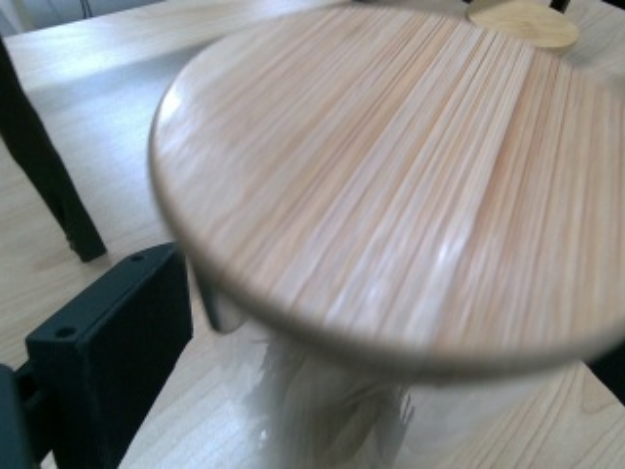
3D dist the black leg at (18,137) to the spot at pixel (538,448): 30.2cm
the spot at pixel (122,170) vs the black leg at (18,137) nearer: The black leg at (18,137)
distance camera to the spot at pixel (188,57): 46.4cm
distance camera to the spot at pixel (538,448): 21.8cm
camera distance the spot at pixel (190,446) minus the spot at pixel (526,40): -7.5cm
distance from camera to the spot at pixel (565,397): 23.6cm
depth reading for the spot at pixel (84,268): 28.8cm
